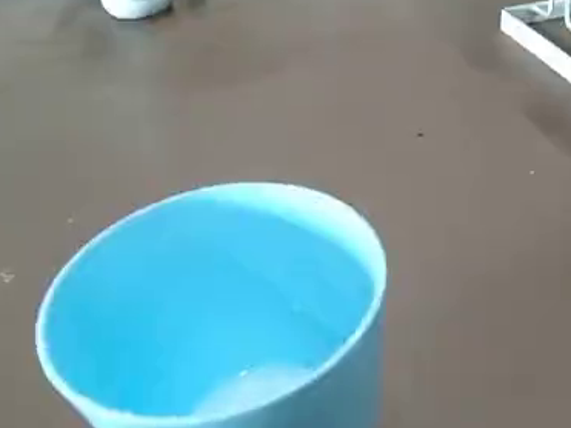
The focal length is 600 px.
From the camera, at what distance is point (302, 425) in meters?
0.114

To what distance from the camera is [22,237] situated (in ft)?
1.044

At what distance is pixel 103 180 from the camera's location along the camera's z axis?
0.353 metres

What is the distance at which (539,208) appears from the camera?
271mm

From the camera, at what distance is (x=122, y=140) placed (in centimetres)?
39.0

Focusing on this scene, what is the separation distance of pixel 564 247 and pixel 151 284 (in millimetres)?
177

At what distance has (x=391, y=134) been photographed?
1.138 feet

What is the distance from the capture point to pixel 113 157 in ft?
1.229

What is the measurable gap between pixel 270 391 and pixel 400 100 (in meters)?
0.246

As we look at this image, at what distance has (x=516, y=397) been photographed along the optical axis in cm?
18.9

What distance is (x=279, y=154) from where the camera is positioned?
34.7 cm

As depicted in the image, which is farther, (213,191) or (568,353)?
(568,353)

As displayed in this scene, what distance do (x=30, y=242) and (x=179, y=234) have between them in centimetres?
18.2

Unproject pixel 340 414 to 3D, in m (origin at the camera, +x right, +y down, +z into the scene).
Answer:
(0.012, 0.042, 0.122)

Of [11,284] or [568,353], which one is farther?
[11,284]

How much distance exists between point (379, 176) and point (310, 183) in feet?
0.120

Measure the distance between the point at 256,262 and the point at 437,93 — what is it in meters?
0.255

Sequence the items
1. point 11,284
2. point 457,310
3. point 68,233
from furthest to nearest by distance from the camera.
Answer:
1. point 68,233
2. point 11,284
3. point 457,310

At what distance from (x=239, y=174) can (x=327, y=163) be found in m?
0.048

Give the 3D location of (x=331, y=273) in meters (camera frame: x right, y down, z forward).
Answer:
(0.012, 0.016, 0.158)

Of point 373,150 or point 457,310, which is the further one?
point 373,150

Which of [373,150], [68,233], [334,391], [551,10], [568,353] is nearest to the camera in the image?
[334,391]

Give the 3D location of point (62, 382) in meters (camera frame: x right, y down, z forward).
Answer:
(-0.042, 0.032, 0.117)
